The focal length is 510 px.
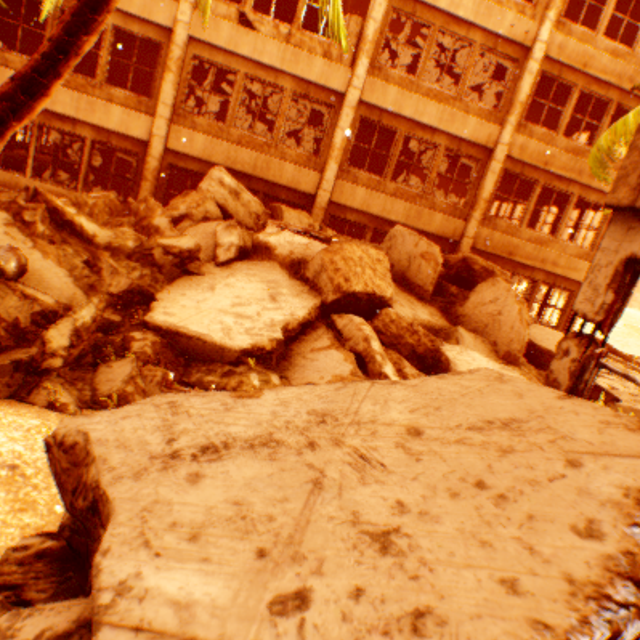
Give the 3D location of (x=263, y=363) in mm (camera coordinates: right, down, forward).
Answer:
(-935, 736, 8469)

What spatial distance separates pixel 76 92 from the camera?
1430 cm

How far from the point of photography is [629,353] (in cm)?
3553

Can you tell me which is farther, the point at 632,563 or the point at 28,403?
the point at 28,403

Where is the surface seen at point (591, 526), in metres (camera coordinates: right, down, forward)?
(1.05, 0.81, 1.96)

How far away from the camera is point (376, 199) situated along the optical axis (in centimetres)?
1627

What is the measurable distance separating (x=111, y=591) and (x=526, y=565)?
1.43 metres

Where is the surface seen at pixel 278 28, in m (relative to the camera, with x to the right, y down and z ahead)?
(-1.18, -8.14, 14.76)

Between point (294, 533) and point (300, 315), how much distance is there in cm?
754

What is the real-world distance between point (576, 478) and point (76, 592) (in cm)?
269

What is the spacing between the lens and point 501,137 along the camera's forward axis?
53.5 feet

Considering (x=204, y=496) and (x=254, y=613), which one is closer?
(x=254, y=613)

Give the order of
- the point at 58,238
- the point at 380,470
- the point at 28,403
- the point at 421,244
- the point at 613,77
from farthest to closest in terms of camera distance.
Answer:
the point at 613,77 > the point at 421,244 > the point at 58,238 > the point at 28,403 > the point at 380,470

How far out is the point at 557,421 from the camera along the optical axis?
2.77 m

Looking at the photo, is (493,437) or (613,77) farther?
(613,77)

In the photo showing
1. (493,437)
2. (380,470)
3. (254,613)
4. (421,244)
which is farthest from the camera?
(421,244)

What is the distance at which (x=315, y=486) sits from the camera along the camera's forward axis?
7.28 ft

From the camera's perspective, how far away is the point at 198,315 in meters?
8.86

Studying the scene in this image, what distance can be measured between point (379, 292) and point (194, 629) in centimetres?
909

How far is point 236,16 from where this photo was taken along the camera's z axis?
573 inches

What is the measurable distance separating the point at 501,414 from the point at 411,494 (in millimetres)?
953

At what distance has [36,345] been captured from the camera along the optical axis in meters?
6.79

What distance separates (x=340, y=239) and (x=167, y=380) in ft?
22.9
